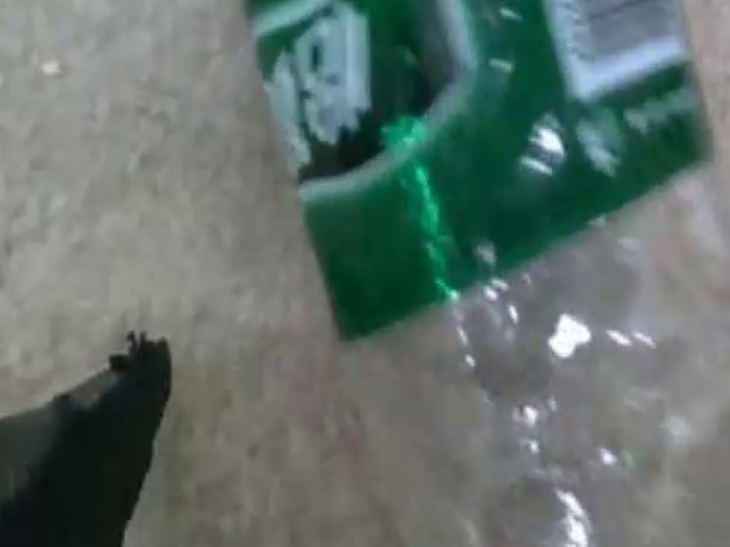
Question: The spot at (x=278, y=322) or the spot at (x=106, y=395), farther from camera? Answer in a sentence.
Answer: Depth comparison of the spot at (x=278, y=322) and the spot at (x=106, y=395): the farther is the spot at (x=278, y=322).

Question: The spot at (x=126, y=203) closer than 80 mm to the lens?
Answer: No

Question: Where along the depth axis is the spot at (x=8, y=306), counting from the camera? [millimeters] Answer in a sentence.
Answer: In this image, the depth of the spot at (x=8, y=306) is roughly 126 mm.

Question: Taking depth into account, what's the distance between the spot at (x=106, y=395) and the spot at (x=126, y=203)? [millimeters] Answer in a sentence.
Answer: The vector from the spot at (x=106, y=395) to the spot at (x=126, y=203) has a length of 38 mm.

